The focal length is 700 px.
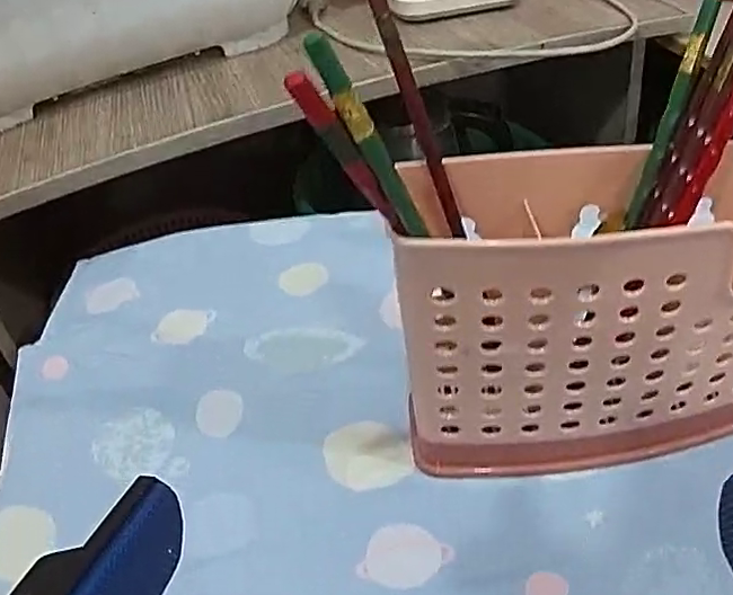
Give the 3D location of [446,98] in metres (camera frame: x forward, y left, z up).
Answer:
(0.764, -0.088, 0.226)

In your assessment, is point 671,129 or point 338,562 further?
point 338,562

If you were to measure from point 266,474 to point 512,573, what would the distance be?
13.5 cm

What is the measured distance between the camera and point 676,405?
31.4 cm

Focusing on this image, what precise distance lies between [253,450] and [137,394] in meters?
0.090

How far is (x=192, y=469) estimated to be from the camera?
359 mm

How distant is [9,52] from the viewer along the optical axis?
532mm

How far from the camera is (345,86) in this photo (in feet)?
0.692

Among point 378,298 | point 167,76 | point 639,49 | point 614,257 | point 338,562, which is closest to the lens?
point 614,257

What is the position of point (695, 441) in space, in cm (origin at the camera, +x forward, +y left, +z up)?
(32.8, -16.9, -7.7)

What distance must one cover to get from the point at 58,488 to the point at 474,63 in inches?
18.60

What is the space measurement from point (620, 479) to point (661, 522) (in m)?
0.032

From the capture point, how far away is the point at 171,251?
51.5 cm

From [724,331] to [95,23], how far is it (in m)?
0.549

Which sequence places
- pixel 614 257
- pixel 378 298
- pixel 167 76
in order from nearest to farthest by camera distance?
1. pixel 614 257
2. pixel 378 298
3. pixel 167 76

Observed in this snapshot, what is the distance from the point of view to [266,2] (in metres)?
0.607

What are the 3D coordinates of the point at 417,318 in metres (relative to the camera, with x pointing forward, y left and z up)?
(0.279, -0.021, -0.008)

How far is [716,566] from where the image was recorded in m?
0.276

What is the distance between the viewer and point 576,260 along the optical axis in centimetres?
24.8

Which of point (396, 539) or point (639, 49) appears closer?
point (396, 539)

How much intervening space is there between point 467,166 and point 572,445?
0.144 metres

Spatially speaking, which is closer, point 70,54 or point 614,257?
point 614,257

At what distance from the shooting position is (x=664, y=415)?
0.315 metres
